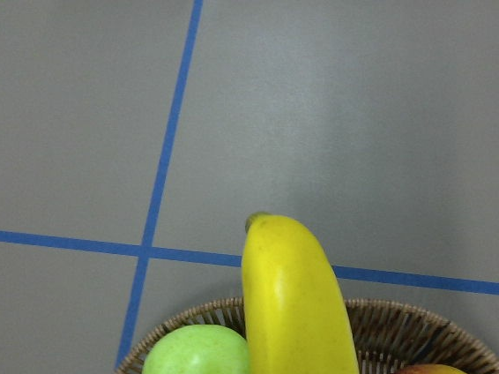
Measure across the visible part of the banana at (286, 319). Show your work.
True size ≈ 3.9 cm
Edges: (246, 322), (346, 315)
Size in the image = sqrt((346 - 246)^2 + (322 - 315)^2) = 100 px
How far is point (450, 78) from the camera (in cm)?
40.5
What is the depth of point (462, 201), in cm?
36.5
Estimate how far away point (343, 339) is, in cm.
15.0
